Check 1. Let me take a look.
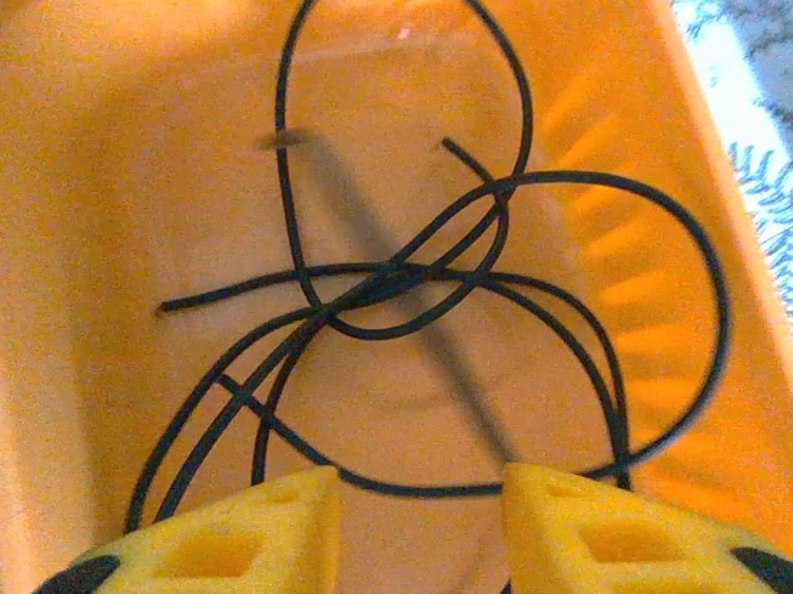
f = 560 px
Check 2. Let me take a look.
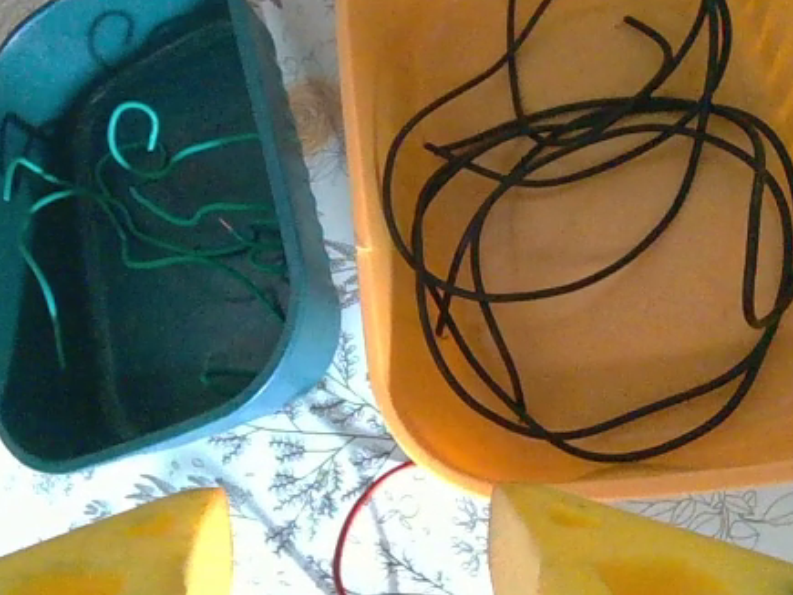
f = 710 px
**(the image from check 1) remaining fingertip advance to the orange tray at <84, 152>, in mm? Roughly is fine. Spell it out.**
Eighty-five millimetres.

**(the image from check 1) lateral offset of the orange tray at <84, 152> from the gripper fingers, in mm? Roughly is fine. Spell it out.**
Ninety-two millimetres to the left.

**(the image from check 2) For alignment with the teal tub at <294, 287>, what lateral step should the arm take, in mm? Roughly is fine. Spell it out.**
Twenty-one millimetres to the left.

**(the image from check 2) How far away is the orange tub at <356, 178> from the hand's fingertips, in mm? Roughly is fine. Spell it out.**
One hundred eighty-four millimetres.

